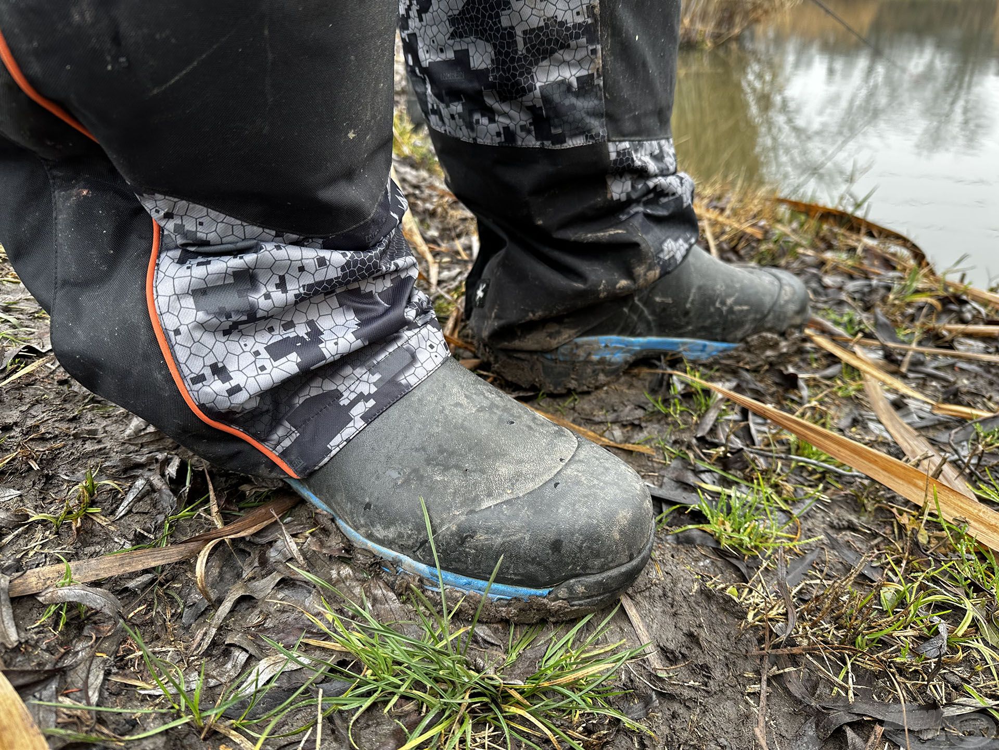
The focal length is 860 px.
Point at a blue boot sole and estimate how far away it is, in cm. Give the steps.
Position in the image: (500, 593)
Endpoints: (287, 482), (614, 599)
Size in the image = √((614 − 287)² + (599 − 482)²) = 347 px
Physical size ≈ 17.9 cm
Distance = focal length × physical size / size in the image = 860 × 17.9 / 347 = 44.4 cm
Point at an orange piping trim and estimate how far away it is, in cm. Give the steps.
Position in the image: (178, 373)
Endpoints: (154, 219), (294, 477)
Size in the image = √((294 − 154)² + (477 − 219)²) = 294 px
Physical size ≈ 13.8 cm
Distance = focal length × physical size / size in the image = 860 × 13.8 / 294 = 40.4 cm
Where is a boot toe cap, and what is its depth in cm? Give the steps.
Position in the image: (563, 528)
Endpoints: (439, 544), (651, 508)
Size in the image = √((651 − 439)² + (544 − 508)²) = 215 px
Physical size ≈ 10.9 cm
Distance = focal length × physical size / size in the image = 860 × 10.9 / 215 = 43.6 cm
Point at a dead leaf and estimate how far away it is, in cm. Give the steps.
Position in the image: (148, 555)
Endpoints: (10, 593), (299, 501)
Size in the image = √((299 − 10)² + (593 − 501)²) = 303 px
Physical size ≈ 15.7 cm
Distance = focal length × physical size / size in the image = 860 × 15.7 / 303 = 44.6 cm
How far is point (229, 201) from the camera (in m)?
0.384
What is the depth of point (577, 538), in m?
0.435
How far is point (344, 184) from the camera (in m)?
0.399
